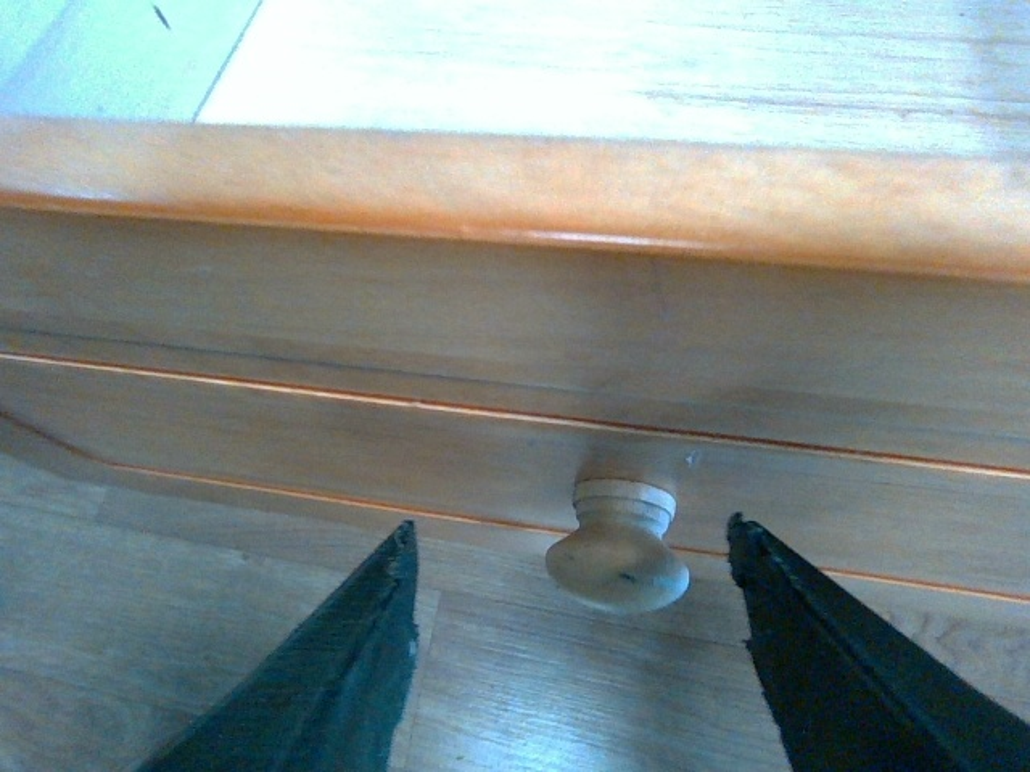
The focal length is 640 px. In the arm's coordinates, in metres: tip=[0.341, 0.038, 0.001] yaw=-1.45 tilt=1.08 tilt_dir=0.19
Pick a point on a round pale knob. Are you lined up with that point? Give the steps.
Round pale knob: at (622, 550)
Spot straight below the gripper: (569, 553)
Offset right in the picture ≈ 0.008 m
Offset up in the picture ≈ -0.001 m
Picture right, in the arm's axes = (cos(yaw), sin(yaw)) = (cos(-1.45), sin(-1.45)) = (0.121, -0.993)
Picture up, in the arm's axes = (-sin(yaw), cos(yaw)) = (0.993, 0.121)
Move = offset right · picture right + offset up · picture up = 0.008 · (0.121, -0.993) + (-0.001) · (0.993, 0.121) = (0.000, -0.008) m
Goal = tip + move = (0.341, 0.038) + (0.000, -0.008) = (0.341, 0.030) m
Length of the move = √(0.000² + (-0.008)²) = 0.008 m
Lined up (within 0.02 m)? 0.008 < 0.02, so yes
